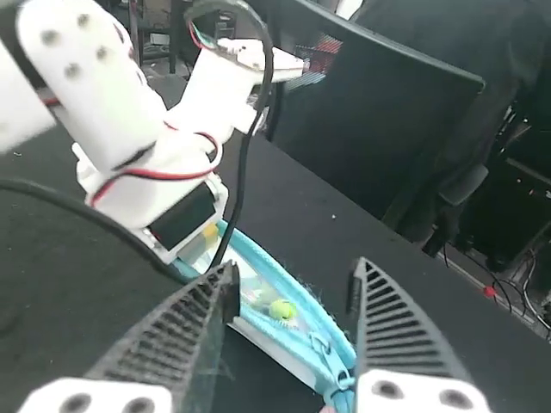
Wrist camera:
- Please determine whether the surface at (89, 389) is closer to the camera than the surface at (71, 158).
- Yes
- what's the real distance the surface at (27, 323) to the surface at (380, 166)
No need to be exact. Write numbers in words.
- Fifty-eight centimetres
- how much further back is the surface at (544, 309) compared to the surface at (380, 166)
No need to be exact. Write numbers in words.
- Seventy-five centimetres
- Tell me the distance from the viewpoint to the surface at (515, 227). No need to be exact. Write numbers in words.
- One hundred thirty-seven centimetres
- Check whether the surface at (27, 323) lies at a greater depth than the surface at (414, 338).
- Yes
